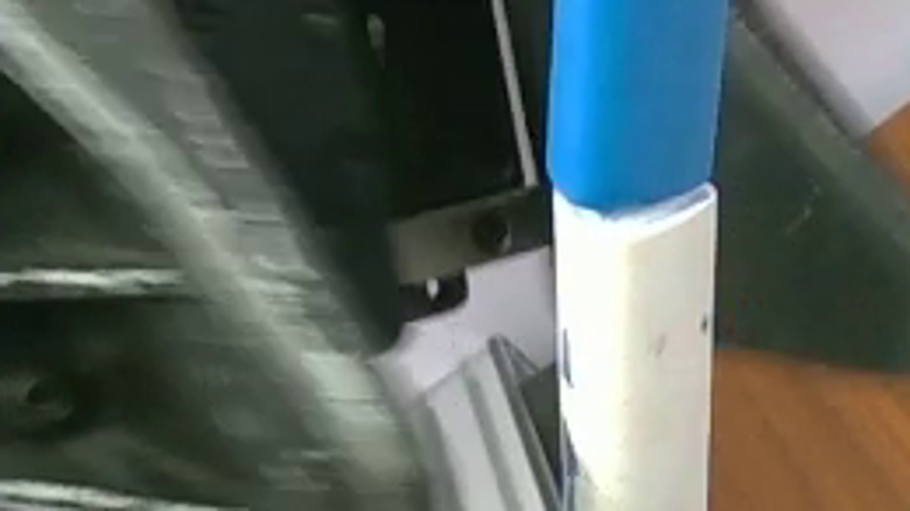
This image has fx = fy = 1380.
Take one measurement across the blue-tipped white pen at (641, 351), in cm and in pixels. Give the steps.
Real span ≈ 1.1 cm
Edges: (563, 347), (709, 355)
Span in pixels = √((709 - 563)² + (355 - 347)²) = 146 px
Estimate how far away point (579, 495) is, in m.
0.11
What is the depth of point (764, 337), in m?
0.15
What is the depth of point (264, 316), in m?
0.10
